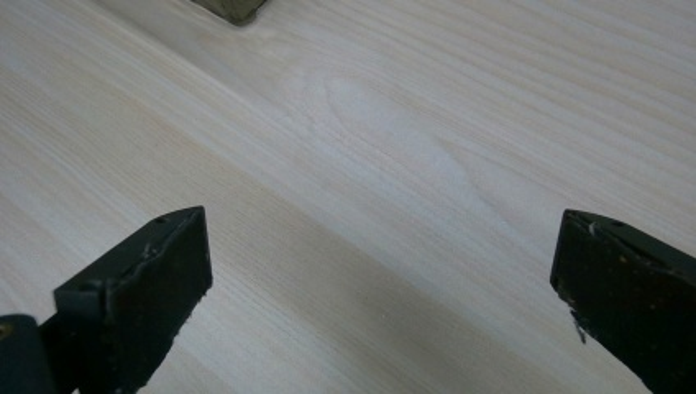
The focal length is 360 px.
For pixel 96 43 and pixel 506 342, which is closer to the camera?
pixel 506 342

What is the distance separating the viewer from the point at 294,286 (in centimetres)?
16.6

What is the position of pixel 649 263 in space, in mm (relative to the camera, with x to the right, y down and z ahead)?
(54, 12, 64)

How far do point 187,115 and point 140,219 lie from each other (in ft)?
0.201

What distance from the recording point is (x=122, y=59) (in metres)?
0.213

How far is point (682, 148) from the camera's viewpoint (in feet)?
0.576

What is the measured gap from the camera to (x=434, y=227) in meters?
0.171

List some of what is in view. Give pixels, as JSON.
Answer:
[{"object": "basket", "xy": [233, 7]}]

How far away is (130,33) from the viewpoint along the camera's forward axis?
0.219 m

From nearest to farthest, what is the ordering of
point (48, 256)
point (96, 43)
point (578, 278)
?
point (578, 278) < point (48, 256) < point (96, 43)

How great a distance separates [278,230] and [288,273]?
2.1 centimetres

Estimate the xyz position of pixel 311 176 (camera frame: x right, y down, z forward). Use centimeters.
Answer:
(-1.9, -1.0, 18.2)

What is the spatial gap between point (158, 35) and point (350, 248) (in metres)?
0.177

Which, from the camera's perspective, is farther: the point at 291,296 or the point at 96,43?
the point at 96,43

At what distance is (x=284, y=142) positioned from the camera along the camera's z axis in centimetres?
18.9

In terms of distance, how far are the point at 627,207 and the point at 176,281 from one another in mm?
194

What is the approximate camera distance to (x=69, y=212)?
184 millimetres

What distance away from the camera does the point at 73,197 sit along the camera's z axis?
7.35 inches
